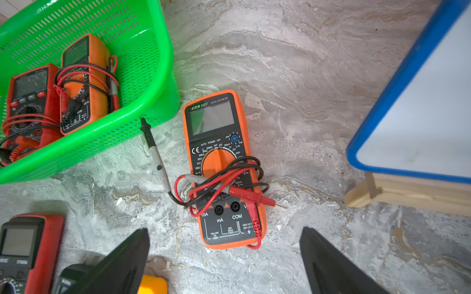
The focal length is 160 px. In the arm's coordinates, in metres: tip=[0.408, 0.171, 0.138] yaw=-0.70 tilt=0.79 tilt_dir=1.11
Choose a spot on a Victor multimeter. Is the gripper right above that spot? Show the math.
Victor multimeter: pixel (215, 124)
Spot straight below the gripper: (246, 220)
Error right in the picture: about -0.035 m
Error up in the picture: about 0.105 m
Picture right, in the arm's axes = (cos(yaw), sin(yaw)) = (cos(-0.70), sin(-0.70)) = (0.765, -0.644)
Picture up, in the arm's axes = (-sin(yaw), cos(yaw)) = (0.644, 0.765)
Move = error right * picture right + error up * picture up = -0.035 * (0.765, -0.644) + 0.105 * (0.644, 0.765) = (0.041, 0.103) m
Target = tip + move = (0.408, 0.171) + (0.041, 0.103) = (0.449, 0.274) m
Length of the move = sqrt(0.041^2 + 0.103^2) = 0.111 m
Lined up (within 0.02 m)? 0.111 >= 0.02, so no
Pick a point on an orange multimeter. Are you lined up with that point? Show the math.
Orange multimeter: pixel (89, 50)
Spot straight below the gripper: (246, 220)
Error right in the picture: about -0.251 m
Error up in the picture: about 0.241 m
Picture right, in the arm's axes = (cos(yaw), sin(yaw)) = (cos(-0.70), sin(-0.70)) = (0.765, -0.644)
Picture up, in the arm's axes = (-sin(yaw), cos(yaw)) = (0.644, 0.765)
Move = error right * picture right + error up * picture up = -0.251 * (0.765, -0.644) + 0.241 * (0.644, 0.765) = (-0.037, 0.346) m
Target = tip + move = (0.408, 0.171) + (-0.037, 0.346) = (0.371, 0.517) m
Length of the move = sqrt((-0.037)^2 + 0.346^2) = 0.348 m
Lined up (within 0.02 m)? 0.348 >= 0.02, so no
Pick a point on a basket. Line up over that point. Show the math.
Basket: pixel (128, 22)
Spot straight below the gripper: (246, 220)
Error right in the picture: about -0.215 m
Error up in the picture: about 0.320 m
Picture right, in the arm's axes = (cos(yaw), sin(yaw)) = (cos(-0.70), sin(-0.70)) = (0.765, -0.644)
Picture up, in the arm's axes = (-sin(yaw), cos(yaw)) = (0.644, 0.765)
Move = error right * picture right + error up * picture up = -0.215 * (0.765, -0.644) + 0.320 * (0.644, 0.765) = (0.042, 0.383) m
Target = tip + move = (0.408, 0.171) + (0.042, 0.383) = (0.450, 0.554) m
Length of the move = sqrt(0.042^2 + 0.383^2) = 0.385 m
Lined up already (within 0.02 m)? 0.385 >= 0.02, so no
